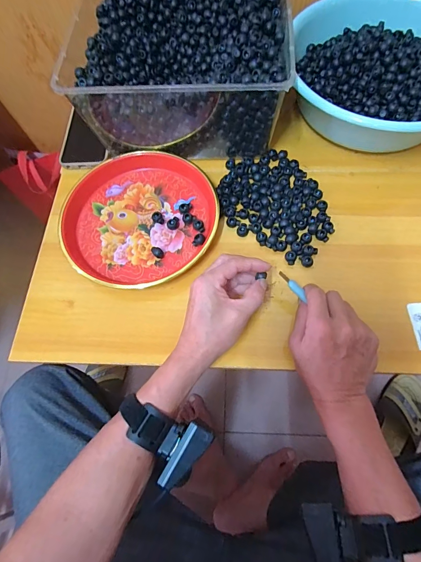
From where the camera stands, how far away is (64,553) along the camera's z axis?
0.280m

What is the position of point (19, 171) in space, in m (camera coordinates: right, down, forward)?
(-0.429, -0.248, 0.754)

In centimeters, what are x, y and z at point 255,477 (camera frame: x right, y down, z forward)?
(9.5, 40.8, 70.2)

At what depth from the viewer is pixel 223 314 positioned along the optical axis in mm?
359

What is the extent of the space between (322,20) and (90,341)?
56.9 centimetres

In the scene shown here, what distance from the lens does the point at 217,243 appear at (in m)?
0.462

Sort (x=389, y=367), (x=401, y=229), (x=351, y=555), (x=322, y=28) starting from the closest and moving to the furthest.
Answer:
(x=351, y=555), (x=389, y=367), (x=401, y=229), (x=322, y=28)

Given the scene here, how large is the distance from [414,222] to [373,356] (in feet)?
0.682

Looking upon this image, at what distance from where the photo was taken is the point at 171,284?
0.450 meters

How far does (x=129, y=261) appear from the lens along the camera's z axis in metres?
0.460

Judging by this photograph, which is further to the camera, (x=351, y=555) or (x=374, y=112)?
(x=374, y=112)

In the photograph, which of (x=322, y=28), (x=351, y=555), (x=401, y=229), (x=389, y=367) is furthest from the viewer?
(x=322, y=28)

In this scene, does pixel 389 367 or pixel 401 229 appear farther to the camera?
pixel 401 229

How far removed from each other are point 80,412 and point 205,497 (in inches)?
12.74

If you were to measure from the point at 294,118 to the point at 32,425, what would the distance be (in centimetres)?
61.1

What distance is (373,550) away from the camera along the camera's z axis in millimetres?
285

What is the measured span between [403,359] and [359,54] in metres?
0.410

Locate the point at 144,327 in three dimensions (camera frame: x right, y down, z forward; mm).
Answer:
(-83, 59, 429)

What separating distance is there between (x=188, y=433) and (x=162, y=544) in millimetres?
192

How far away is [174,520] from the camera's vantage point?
44.6 centimetres

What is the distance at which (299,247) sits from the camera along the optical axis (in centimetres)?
44.4

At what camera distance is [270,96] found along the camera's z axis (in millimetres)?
393

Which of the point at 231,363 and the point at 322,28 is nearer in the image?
the point at 231,363
